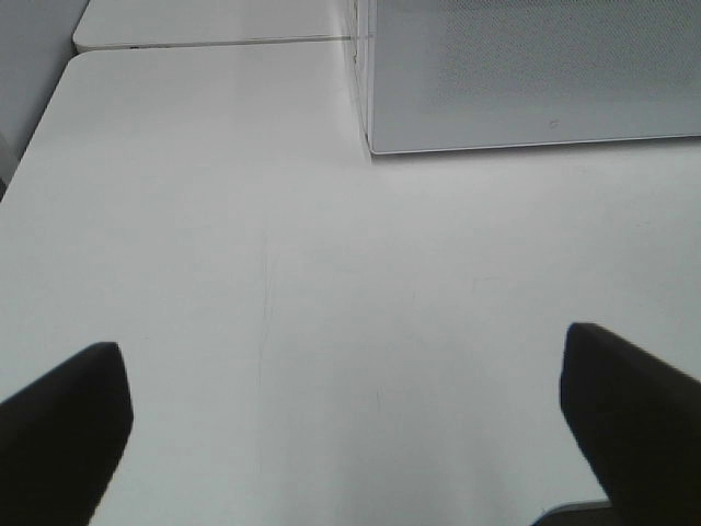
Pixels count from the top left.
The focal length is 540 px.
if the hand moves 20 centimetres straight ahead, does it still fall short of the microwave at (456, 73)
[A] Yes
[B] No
[A]
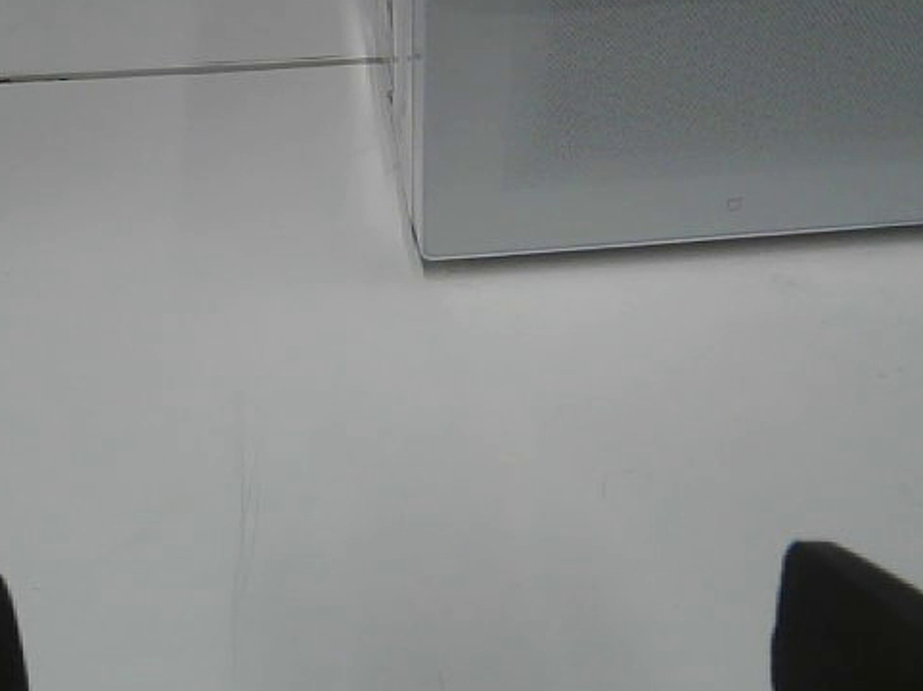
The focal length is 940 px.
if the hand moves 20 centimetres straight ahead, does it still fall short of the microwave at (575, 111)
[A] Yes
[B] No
[A]
